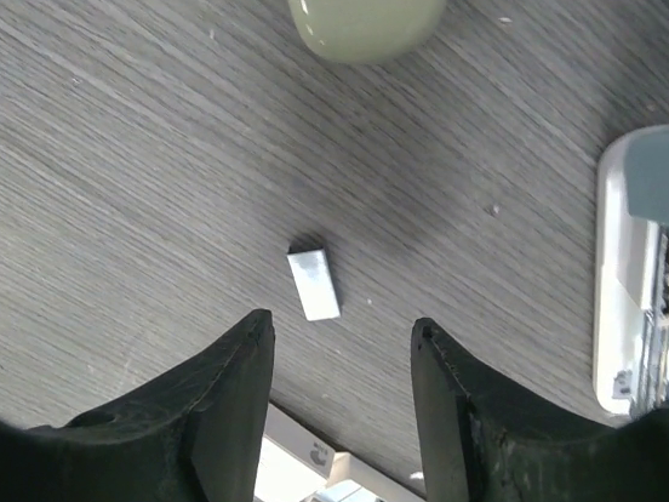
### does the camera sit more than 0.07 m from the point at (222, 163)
Yes.

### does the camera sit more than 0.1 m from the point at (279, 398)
Yes.

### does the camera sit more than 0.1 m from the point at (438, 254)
Yes.

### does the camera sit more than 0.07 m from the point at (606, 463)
No.

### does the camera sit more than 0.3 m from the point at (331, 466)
No.

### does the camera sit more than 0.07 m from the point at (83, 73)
Yes.

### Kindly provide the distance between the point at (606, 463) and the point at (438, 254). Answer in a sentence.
It comes to 0.133 m.

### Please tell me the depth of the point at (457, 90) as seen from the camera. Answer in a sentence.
The point at (457, 90) sits about 0.144 m away.

